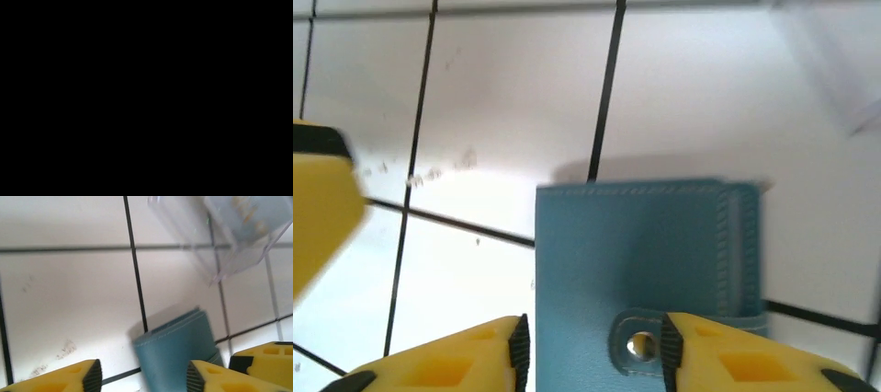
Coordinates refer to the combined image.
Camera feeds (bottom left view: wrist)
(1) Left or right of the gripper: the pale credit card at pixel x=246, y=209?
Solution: Measured against the claw, the pale credit card at pixel x=246, y=209 lies right.
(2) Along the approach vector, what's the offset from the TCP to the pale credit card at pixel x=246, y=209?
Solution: Looking down the gripper's axis, the fingertips are behind the pale credit card at pixel x=246, y=209 by 138 mm.
